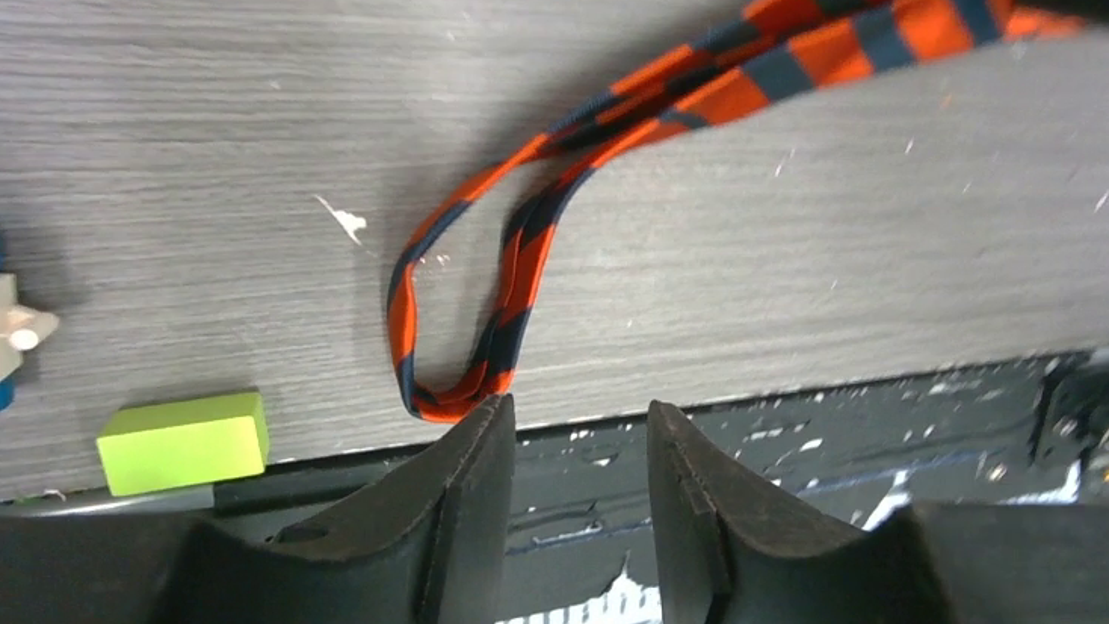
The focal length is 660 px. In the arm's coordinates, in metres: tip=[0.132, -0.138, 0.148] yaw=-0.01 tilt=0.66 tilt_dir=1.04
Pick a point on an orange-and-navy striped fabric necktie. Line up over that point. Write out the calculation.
Orange-and-navy striped fabric necktie: pixel (854, 21)
Where the gripper would land: (464, 278)
Error right in the picture ≈ 0.163 m
Error up in the picture ≈ 0.102 m
Picture right, in the arm's axes = (cos(yaw), sin(yaw)) = (cos(-0.01), sin(-0.01)) = (1.000, -0.010)
Picture up, in the arm's axes = (-sin(yaw), cos(yaw)) = (0.010, 1.000)
Move = error right × picture right + error up × picture up = 0.163 × (1.000, -0.010) + 0.102 × (0.010, 1.000) = (0.164, 0.100) m
Target = tip + move = (0.132, -0.138) + (0.164, 0.100) = (0.296, -0.038) m
Distance to move = √(0.164² + 0.100²) = 0.192 m
Lined up already (within 0.02 m)? 0.192 ≥ 0.02, so no
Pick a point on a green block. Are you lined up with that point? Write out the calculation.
Green block: pixel (186, 441)
Where the gripper would land: (464, 278)
Error right in the picture ≈ -0.108 m
Error up in the picture ≈ -0.047 m
Picture right, in the arm's axes = (cos(yaw), sin(yaw)) = (cos(-0.01), sin(-0.01)) = (1.000, -0.010)
Picture up, in the arm's axes = (-sin(yaw), cos(yaw)) = (0.010, 1.000)
Move = error right × picture right + error up × picture up = -0.108 × (1.000, -0.010) + (-0.047) × (0.010, 1.000) = (-0.108, -0.046) m
Target = tip + move = (0.132, -0.138) + (-0.108, -0.046) = (0.024, -0.184) m
Distance to move = √((-0.108)² + (-0.046)²) = 0.117 m
Lined up (within 0.02 m)? 0.117 ≥ 0.02, so no
